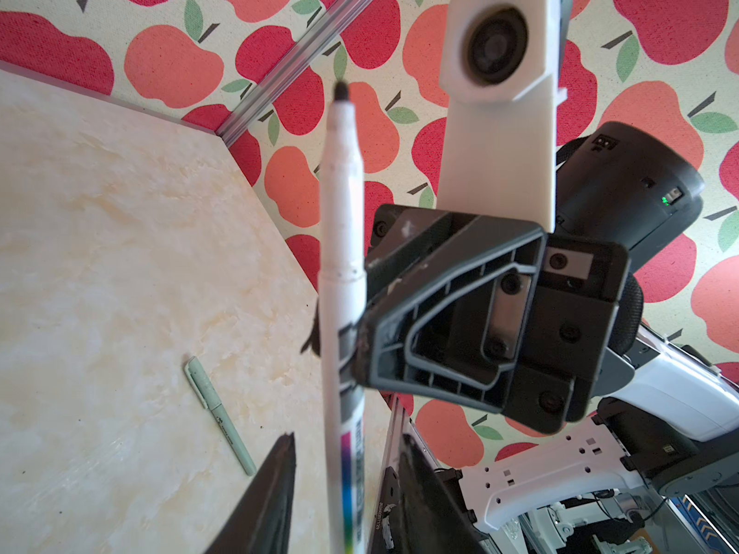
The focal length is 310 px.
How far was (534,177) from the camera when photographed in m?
0.127

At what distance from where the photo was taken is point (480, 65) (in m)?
0.111

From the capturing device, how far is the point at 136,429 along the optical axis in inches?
10.31

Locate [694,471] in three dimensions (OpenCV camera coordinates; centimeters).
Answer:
(31.0, 17.4, 32.8)

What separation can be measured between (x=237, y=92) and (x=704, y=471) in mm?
886

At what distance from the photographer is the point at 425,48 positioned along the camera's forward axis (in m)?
0.628

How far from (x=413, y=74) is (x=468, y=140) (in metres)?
0.616

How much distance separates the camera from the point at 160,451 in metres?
0.270

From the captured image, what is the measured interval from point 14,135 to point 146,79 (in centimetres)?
26.3

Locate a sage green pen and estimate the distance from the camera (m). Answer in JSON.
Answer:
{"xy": [221, 417], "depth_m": 0.331}

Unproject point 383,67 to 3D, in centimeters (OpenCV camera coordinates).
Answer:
(2.6, -41.4, 65.0)

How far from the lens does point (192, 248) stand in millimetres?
428

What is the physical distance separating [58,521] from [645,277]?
0.884 m

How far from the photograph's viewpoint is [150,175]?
1.402ft

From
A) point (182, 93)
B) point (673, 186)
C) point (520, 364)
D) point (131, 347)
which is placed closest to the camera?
point (520, 364)

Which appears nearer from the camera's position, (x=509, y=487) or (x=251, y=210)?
(x=509, y=487)

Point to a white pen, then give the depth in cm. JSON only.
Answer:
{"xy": [341, 216], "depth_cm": 5.8}

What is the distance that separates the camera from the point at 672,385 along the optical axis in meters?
0.296

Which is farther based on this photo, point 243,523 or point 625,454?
point 625,454
